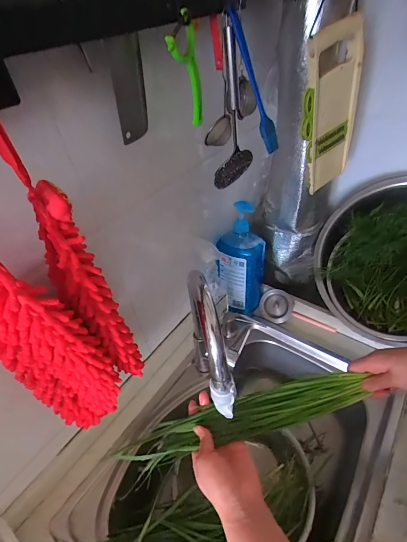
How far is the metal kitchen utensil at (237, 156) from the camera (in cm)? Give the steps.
Endpoints: (227, 14), (217, 189)
Real size ≈ 29.2 cm
Apparent size = sqrt((227 - 217)^2 + (189 - 14)^2) = 175 px
Focal length ≈ 300 px
Distance = focal length * real size / apparent size = 300 * 29.2 / 175 = 50.1 cm
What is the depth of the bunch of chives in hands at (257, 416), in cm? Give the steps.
Endpoints: (117, 455), (367, 377)
Real size ≈ 40.4 cm
Apparent size = sqrt((367 - 117)^2 + (455 - 377)^2) = 262 px
Distance = focal length * real size / apparent size = 300 * 40.4 / 262 = 46.3 cm
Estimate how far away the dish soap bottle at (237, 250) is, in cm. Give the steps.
Endpoints: (241, 200), (240, 313)
Real size ≈ 26.9 cm
Apparent size = sqrt((241 - 240)^2 + (313 - 200)^2) = 113 px
Distance = focal length * real size / apparent size = 300 * 26.9 / 113 = 71.4 cm
